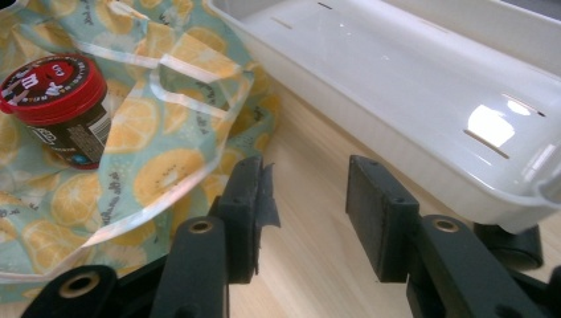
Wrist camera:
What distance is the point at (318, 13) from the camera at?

341 mm

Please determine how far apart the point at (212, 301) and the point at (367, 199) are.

56 mm

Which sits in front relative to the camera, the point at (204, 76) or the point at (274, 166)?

the point at (204, 76)

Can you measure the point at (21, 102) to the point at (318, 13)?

298 mm

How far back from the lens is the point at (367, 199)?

88 mm

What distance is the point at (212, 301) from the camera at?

49 mm

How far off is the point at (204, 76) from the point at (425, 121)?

176 mm

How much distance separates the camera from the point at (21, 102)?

203 mm

